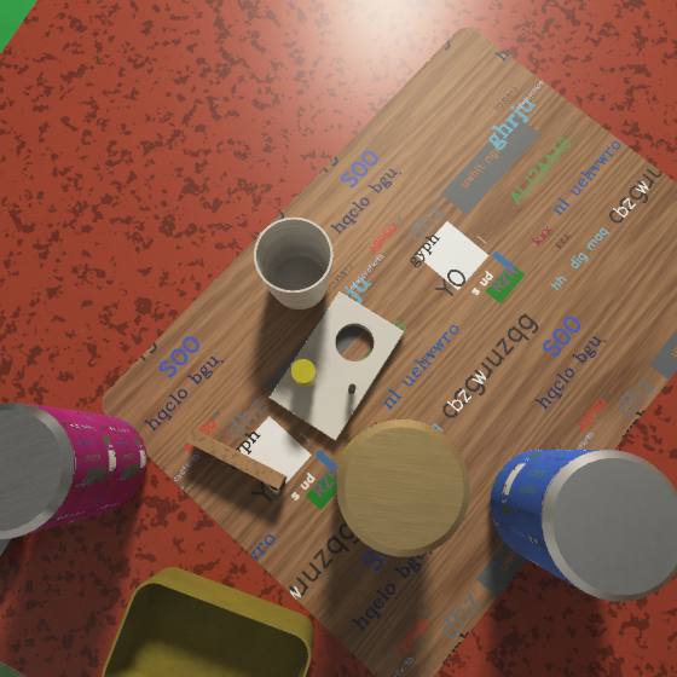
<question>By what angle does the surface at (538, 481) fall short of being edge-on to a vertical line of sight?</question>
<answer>0 deg</answer>
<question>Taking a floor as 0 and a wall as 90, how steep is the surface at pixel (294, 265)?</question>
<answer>1 deg</answer>
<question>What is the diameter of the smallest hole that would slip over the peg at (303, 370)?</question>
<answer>0.6 inches</answer>
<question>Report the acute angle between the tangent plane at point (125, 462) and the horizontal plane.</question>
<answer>90 deg</answer>
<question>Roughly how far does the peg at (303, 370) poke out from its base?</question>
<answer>1.2 inches</answer>
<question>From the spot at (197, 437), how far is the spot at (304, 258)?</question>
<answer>5.9 inches</answer>
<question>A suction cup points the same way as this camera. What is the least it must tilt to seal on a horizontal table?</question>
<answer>11 deg</answer>
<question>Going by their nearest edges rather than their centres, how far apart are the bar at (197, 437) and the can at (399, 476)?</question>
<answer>1.3 inches</answer>
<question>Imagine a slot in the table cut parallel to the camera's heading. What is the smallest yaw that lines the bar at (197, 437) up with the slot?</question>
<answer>64 deg</answer>
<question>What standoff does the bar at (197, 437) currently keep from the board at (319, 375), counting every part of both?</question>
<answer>1.5 inches</answer>
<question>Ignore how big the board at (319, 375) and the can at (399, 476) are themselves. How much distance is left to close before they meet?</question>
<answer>0.3 inches</answer>
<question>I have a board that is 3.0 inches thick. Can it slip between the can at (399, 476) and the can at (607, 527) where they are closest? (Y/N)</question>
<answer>N</answer>
